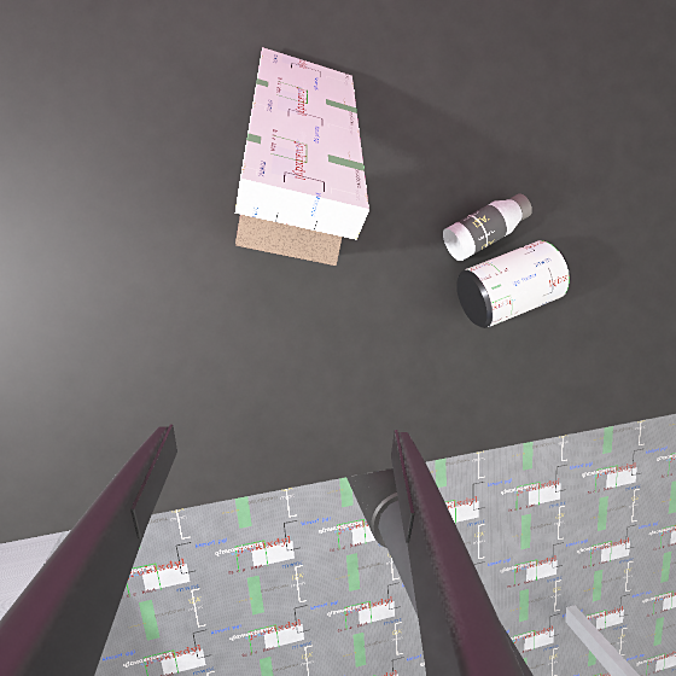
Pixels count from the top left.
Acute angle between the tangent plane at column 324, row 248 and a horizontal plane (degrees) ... 0
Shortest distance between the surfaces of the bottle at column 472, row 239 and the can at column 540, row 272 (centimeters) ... 1.1
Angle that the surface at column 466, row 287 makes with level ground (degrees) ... 90
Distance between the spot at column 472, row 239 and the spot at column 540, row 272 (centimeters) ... 8.4
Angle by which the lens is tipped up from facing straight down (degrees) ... 18
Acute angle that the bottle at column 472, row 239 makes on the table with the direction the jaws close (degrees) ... 30
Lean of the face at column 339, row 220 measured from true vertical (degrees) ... 50
